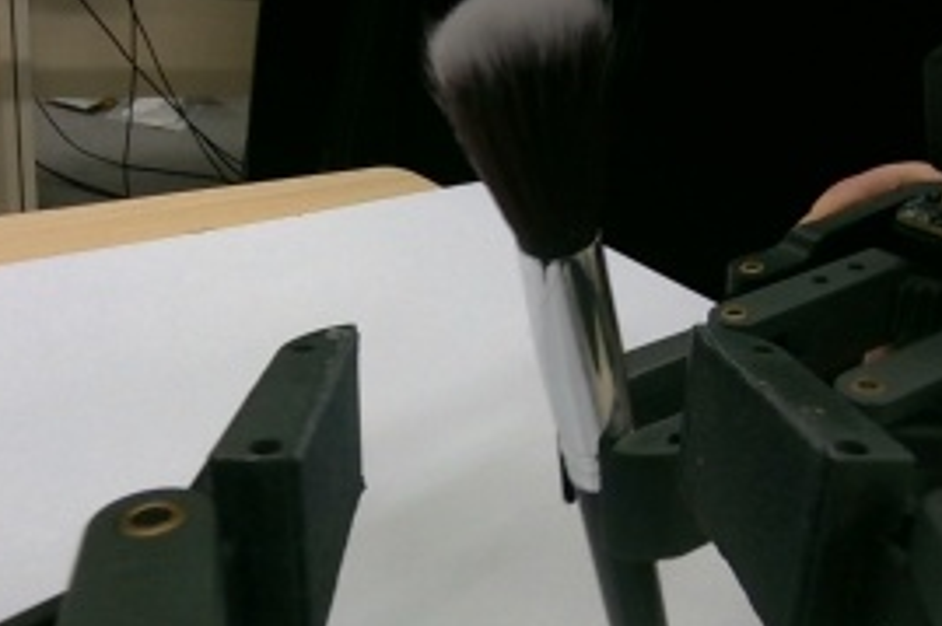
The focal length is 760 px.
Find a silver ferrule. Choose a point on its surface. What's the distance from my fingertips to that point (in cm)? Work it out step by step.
Where the fingertips would meet: pixel (529, 381), depth ≈ 11.4 cm
Silver ferrule: pixel (572, 302), depth ≈ 10.6 cm
Ahead = object depth − fingertip depth = 10.6 − 11.4 = -0.8 cm
Right of the fingertips ≈ 0.5 cm
Down from the fingertips ≈ -1.1 cm
Distance = √(ahead² + right² + down²) = √((-0.8)² + 0.5² + (-1.1)²) = 1.4 cm
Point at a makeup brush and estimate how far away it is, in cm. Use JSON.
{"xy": [520, 50], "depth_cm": 8.7}
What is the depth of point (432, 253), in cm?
52.1
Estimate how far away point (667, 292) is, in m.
0.56
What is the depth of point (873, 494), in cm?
6.8
